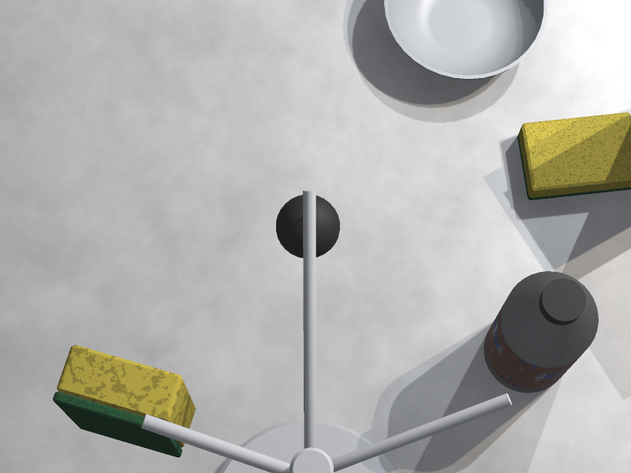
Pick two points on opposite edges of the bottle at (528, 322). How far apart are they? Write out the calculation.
Physical span: about 6.4 cm
Edge pixels: (504, 302), (574, 361)
Span in the image = sqrt((574 - 504)^2 + (361 - 302)^2) = 92 px
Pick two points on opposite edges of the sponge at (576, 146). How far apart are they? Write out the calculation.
Physical span: about 6.2 cm
Edge pixels: (573, 118), (581, 194)
Span in the image = sqrt((581 - 573)^2 + (194 - 118)^2) = 76 px
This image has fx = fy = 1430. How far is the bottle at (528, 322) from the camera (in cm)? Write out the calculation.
Depth = focal length * physical span / span in the image = 1430 * 6.4 / 92 = 99.5 cm
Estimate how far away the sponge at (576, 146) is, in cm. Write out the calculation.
Depth = focal length * physical span / span in the image = 1430 * 6.2 / 76 = 116.7 cm
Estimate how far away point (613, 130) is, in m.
1.158
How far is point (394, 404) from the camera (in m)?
1.121
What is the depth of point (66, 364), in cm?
85.6
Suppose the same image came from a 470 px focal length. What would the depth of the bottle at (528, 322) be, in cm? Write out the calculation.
Depth = focal length * physical span / span in the image = 470 * 6.4 / 92 = 32.7 cm
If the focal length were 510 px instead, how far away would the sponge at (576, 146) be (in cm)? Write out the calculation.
Depth = focal length * physical span / span in the image = 510 * 6.2 / 76 = 41.6 cm
